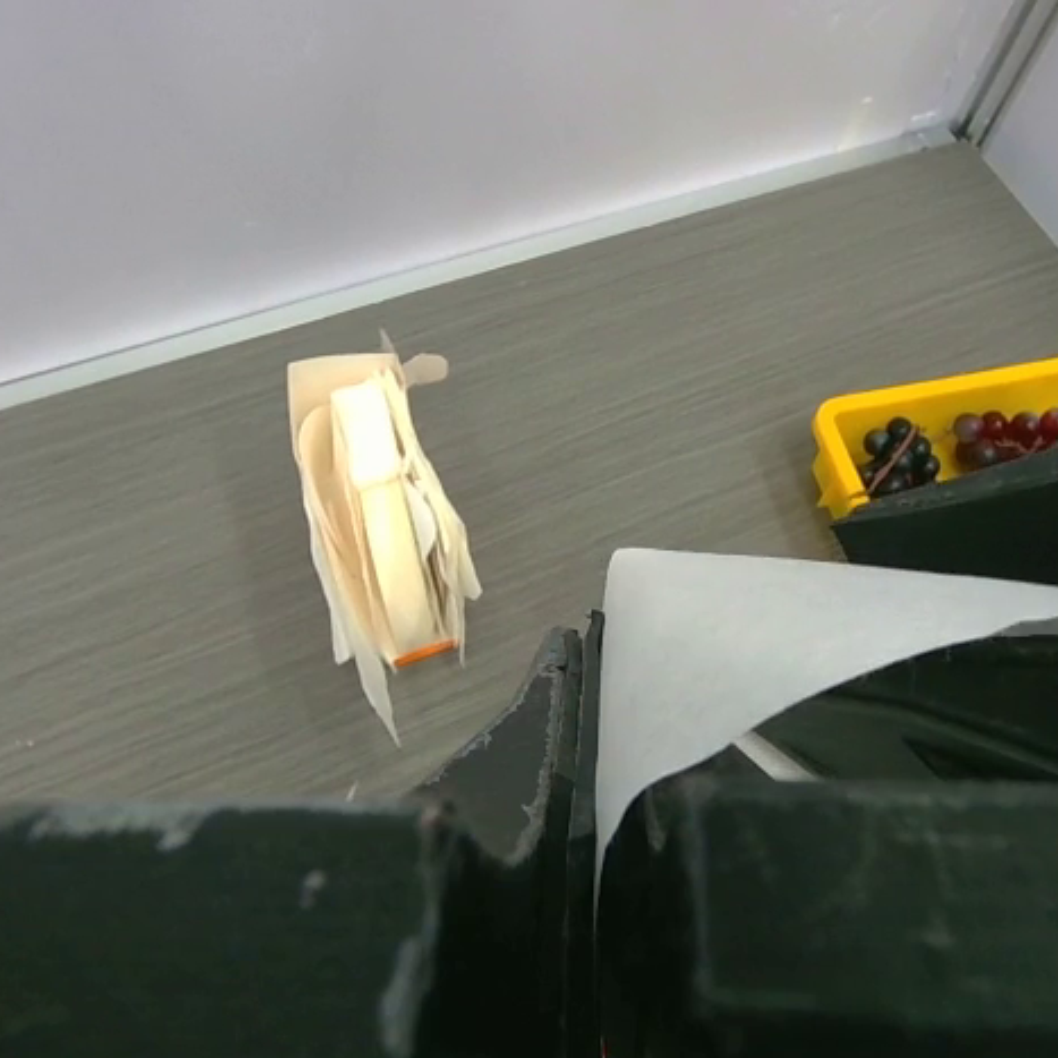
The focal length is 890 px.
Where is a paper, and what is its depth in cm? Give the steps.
Location: (386, 533)
Edge pixels: (311, 549), (464, 527)
Size in the image = √((464 - 311)² + (549 - 527)²) = 155 px
True size ≈ 7.4 cm
Distance from the camera = focal length × true size / size in the image = 890 × 7.4 / 155 = 42.5 cm
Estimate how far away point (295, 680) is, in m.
0.515
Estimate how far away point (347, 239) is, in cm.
62.1
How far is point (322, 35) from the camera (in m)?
0.493
